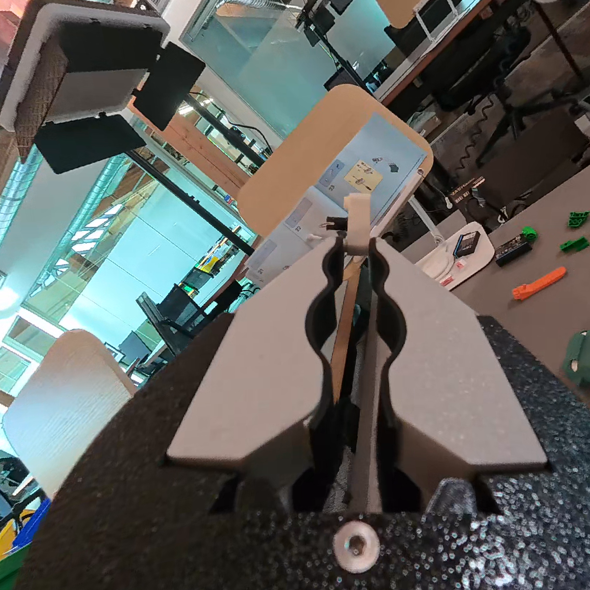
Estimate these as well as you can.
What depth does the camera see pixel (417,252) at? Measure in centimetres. 84.8 centimetres
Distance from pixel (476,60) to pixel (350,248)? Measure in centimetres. 262.8 centimetres
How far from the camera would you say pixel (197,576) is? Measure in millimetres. 51 millimetres
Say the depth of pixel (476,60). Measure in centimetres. 209.0 centimetres
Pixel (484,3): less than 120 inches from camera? Yes
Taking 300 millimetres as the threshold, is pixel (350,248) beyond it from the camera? No
